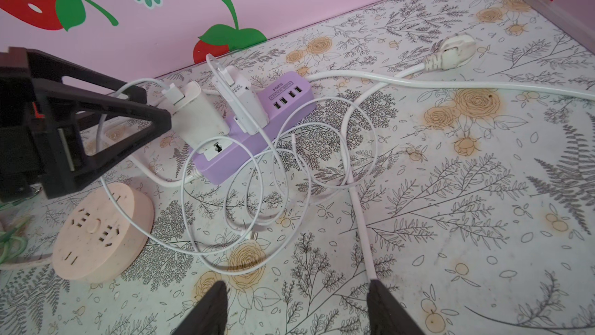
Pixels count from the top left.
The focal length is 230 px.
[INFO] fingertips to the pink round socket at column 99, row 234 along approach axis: 0.133 metres.
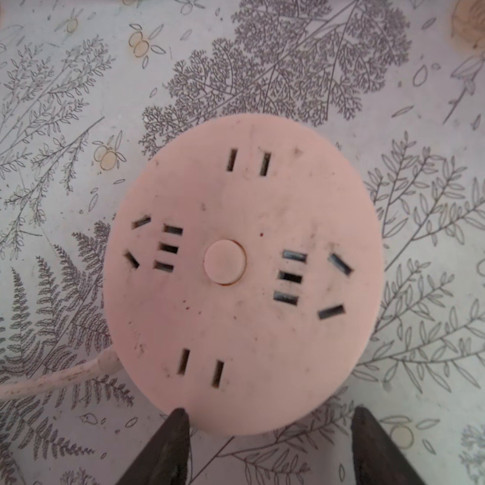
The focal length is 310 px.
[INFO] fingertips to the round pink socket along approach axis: 0.018 metres.
